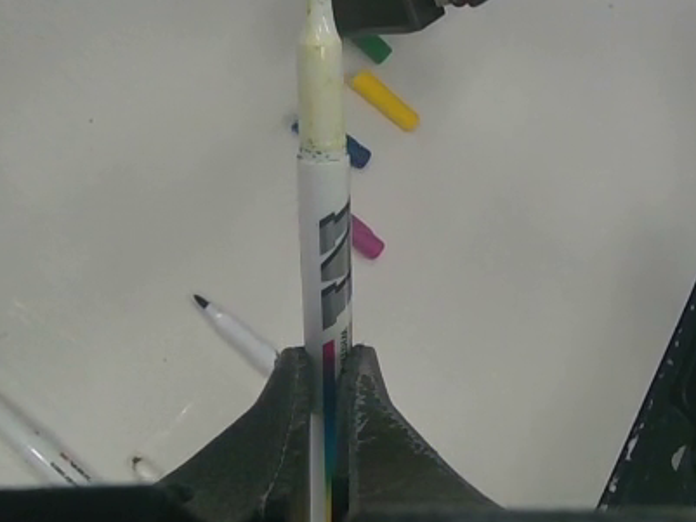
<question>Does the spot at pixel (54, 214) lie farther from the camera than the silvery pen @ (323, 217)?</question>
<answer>Yes</answer>
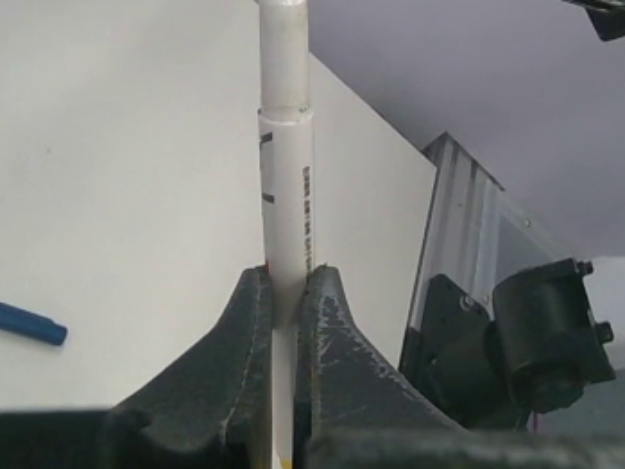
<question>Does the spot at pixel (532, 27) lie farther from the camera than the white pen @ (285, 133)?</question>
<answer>Yes</answer>
